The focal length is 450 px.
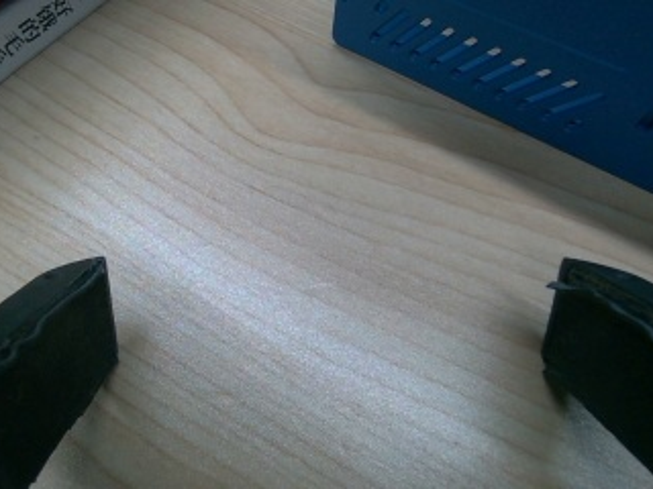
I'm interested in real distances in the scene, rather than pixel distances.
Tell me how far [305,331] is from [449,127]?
0.236 feet

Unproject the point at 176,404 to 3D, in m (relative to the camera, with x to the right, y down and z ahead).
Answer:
(-0.031, 0.034, 0.090)

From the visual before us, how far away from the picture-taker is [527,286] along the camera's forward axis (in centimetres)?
10.8

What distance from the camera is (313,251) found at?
108 mm

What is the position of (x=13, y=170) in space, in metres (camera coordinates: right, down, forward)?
(-0.085, -0.020, 0.113)

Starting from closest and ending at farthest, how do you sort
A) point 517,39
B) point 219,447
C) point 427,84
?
point 219,447, point 517,39, point 427,84

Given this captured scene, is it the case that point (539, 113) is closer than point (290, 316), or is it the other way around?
point (290, 316)

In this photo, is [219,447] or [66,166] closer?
[219,447]

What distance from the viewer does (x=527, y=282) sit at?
0.357 ft

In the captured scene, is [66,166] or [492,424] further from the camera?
[66,166]

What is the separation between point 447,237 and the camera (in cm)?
11.3

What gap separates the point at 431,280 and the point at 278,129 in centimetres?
5.9

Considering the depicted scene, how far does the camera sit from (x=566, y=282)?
0.265 ft

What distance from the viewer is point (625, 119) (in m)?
0.110

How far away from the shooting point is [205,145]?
12.0 centimetres

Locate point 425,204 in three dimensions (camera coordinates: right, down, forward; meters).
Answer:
(0.025, -0.010, 0.117)

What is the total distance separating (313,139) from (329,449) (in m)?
0.079

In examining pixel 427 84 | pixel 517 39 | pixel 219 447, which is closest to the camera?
pixel 219 447

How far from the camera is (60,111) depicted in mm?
122

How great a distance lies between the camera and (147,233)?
0.107 m

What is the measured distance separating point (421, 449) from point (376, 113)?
88 mm

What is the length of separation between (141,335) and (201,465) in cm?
3.0
